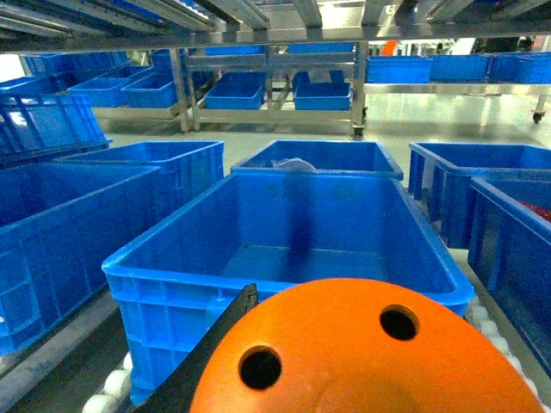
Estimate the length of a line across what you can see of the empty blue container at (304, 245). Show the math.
True size ≈ 37.1 cm
Edges: (113, 297), (417, 215)
Size in the image = √((417 − 113)² + (297 − 215)²) = 315 px
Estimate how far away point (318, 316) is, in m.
0.07
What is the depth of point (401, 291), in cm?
8.2
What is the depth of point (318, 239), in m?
0.71
